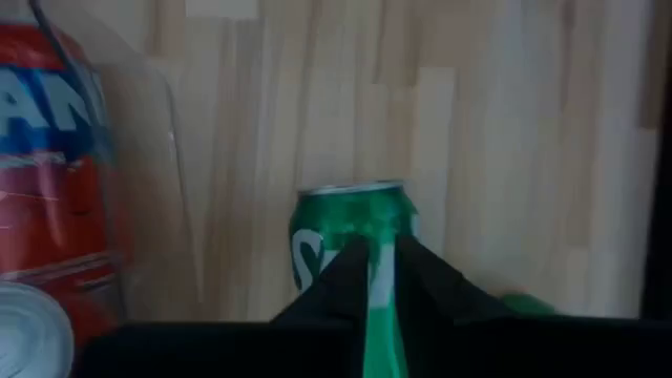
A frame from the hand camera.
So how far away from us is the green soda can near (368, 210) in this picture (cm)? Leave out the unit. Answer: 14.2
